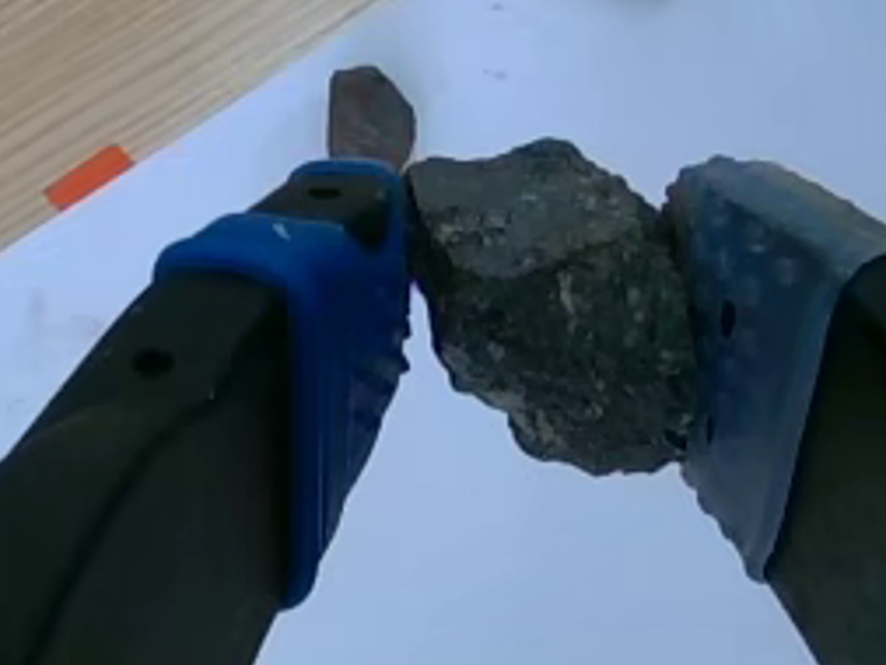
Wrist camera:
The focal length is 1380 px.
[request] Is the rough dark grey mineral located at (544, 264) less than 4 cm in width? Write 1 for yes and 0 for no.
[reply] 1
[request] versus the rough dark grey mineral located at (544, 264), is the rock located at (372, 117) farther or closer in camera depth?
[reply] farther
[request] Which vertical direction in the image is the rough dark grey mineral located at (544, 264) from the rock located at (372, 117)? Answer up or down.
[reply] down
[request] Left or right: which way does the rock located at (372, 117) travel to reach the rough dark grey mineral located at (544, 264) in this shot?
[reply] right
